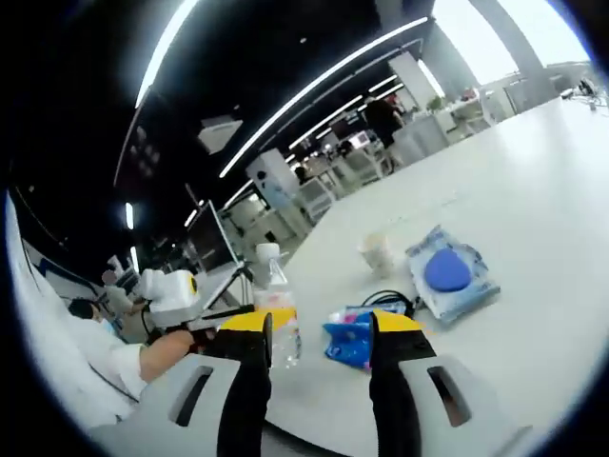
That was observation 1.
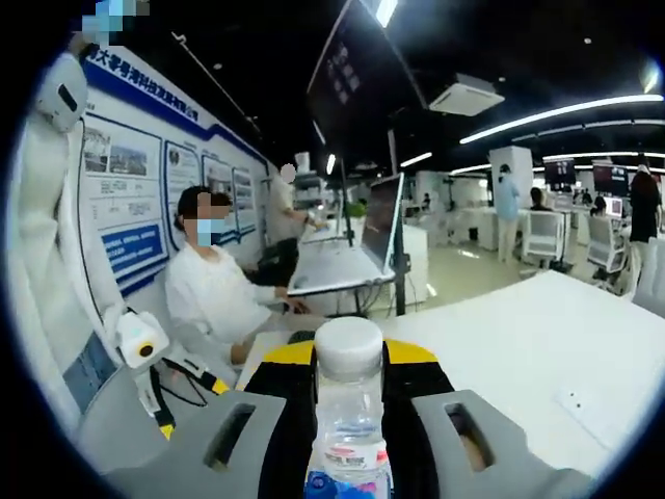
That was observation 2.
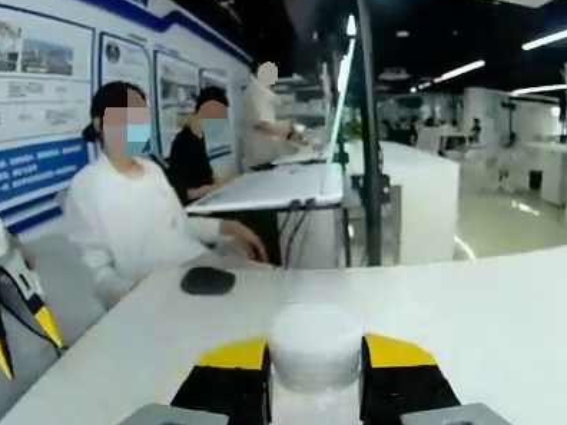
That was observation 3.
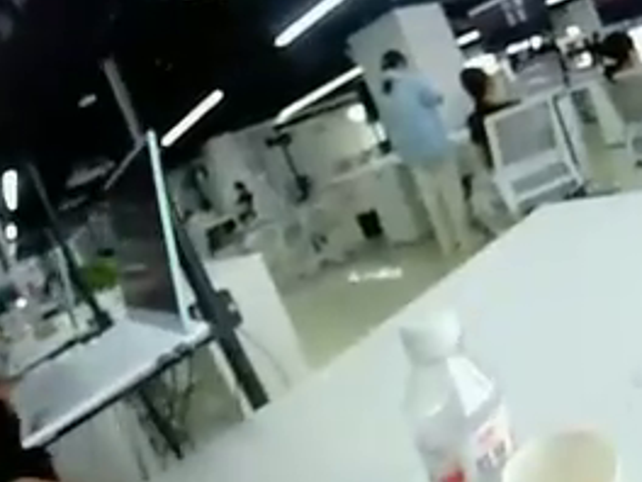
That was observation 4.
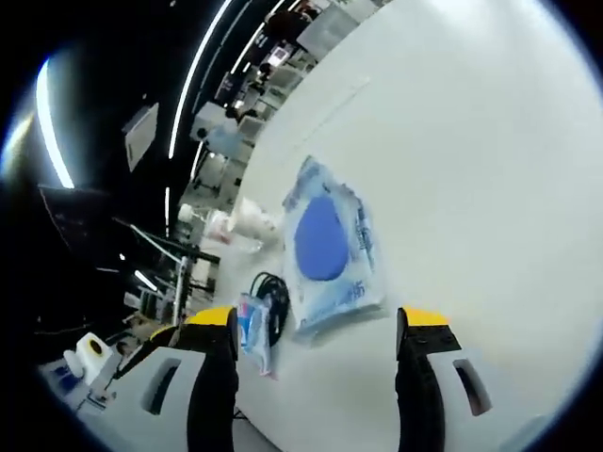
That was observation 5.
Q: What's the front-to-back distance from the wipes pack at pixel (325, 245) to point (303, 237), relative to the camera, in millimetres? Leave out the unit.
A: 38
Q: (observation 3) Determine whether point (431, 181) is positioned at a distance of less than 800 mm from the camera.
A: no
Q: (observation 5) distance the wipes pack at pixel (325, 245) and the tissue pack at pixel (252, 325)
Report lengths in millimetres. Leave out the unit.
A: 131
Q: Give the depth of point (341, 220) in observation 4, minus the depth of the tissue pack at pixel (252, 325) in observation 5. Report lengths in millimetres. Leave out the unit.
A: 4997
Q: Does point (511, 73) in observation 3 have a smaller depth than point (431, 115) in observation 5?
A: no
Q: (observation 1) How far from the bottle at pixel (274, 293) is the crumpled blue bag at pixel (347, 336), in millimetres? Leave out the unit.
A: 153
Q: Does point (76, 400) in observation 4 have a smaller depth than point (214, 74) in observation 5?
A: yes
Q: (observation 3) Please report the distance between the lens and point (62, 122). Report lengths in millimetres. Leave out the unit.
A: 1469
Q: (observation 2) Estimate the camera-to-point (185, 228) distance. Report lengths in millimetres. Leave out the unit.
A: 705
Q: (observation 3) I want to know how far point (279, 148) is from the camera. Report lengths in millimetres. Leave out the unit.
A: 2416
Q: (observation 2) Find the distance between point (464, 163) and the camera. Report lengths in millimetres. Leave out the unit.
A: 4515
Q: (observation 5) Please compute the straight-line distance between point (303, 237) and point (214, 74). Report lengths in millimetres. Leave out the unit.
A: 6024
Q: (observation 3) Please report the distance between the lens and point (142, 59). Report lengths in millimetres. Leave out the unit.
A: 2289
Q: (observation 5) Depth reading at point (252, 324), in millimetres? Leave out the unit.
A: 207
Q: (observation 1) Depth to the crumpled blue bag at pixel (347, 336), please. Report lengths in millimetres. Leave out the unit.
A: 289
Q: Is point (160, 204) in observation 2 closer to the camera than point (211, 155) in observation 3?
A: yes
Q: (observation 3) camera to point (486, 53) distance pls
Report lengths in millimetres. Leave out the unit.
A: 3729
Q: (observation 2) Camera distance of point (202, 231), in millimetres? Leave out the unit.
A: 728
